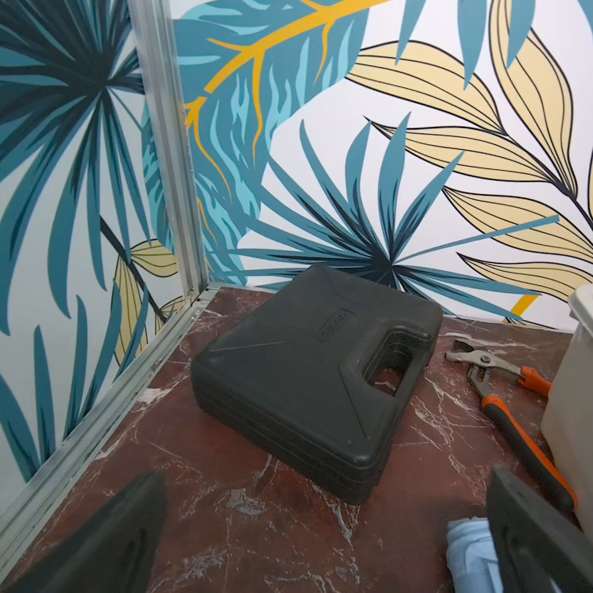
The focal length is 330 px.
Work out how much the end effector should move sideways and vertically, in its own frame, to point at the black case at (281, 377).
left: 3.6 cm, then down: 10.5 cm
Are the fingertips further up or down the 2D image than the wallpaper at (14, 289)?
down
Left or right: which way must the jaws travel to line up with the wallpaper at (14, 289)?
left
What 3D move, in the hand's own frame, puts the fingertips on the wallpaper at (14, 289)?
left: 26.6 cm, then down: 3.7 cm, then forward: 19.6 cm
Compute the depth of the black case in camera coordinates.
29.2 cm
